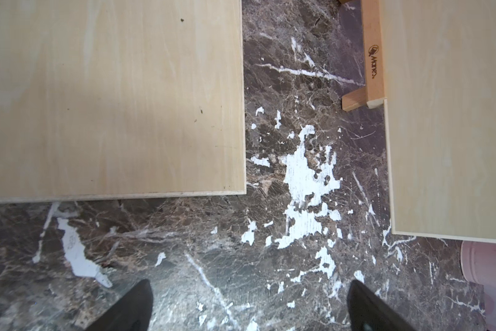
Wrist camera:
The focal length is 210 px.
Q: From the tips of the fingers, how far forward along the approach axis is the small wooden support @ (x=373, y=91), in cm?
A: Roughly 20.6 cm
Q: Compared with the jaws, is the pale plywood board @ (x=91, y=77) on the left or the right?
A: Left
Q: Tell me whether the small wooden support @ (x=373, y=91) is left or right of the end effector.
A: Right
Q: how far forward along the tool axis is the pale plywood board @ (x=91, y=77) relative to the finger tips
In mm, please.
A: Roughly 93 mm
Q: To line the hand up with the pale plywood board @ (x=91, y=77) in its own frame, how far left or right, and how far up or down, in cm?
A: Left 10.9 cm, up 7.9 cm
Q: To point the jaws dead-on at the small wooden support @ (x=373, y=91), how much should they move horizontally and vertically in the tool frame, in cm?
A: Right 15.3 cm, up 5.8 cm
